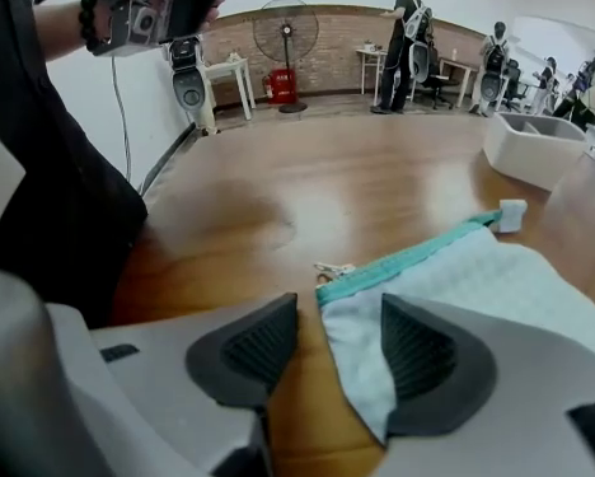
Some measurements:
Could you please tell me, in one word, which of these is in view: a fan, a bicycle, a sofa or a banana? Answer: Fan
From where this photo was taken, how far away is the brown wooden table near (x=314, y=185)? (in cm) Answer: Approx. 19 centimeters.
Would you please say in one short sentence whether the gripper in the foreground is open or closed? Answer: The gripper is open.
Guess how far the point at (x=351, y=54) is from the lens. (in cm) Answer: Approx. 201 centimeters.
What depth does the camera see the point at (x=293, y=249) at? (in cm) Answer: Approx. 15 centimeters.
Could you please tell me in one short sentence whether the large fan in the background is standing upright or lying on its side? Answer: The fan is standing upright.
